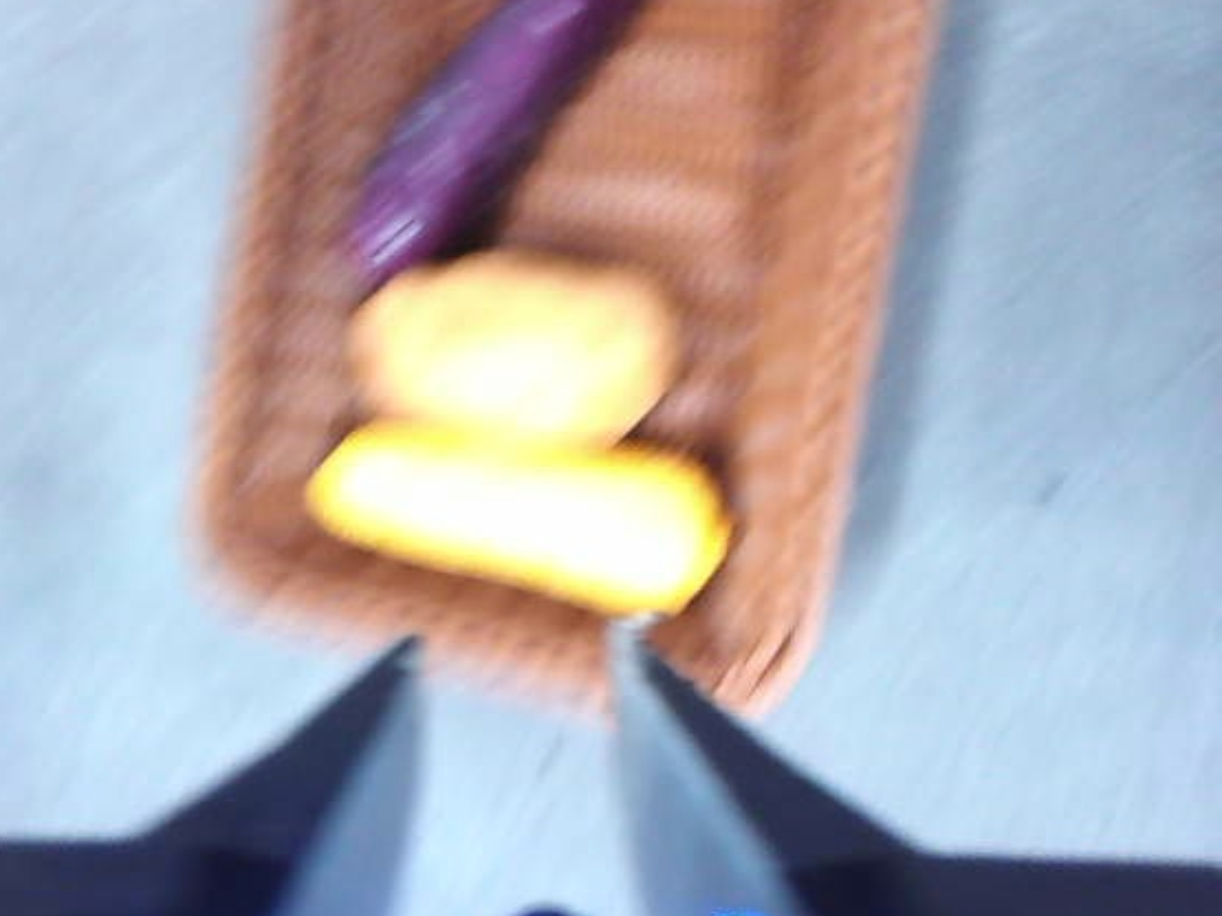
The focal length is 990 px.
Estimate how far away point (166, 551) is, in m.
0.391
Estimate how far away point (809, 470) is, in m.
0.271
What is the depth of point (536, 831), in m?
0.344
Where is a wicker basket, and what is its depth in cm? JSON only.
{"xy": [729, 157], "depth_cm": 33.5}
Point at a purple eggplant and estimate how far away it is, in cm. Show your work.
Location: (481, 113)
Edges: (455, 53), (545, 124)
Span in the image = √((545 - 455)² + (124 - 53)²) = 115 px
Actual span ≈ 3.5 cm
Depth = focal length · actual span / span in the image = 990 · 3.5 / 115 = 30.1 cm
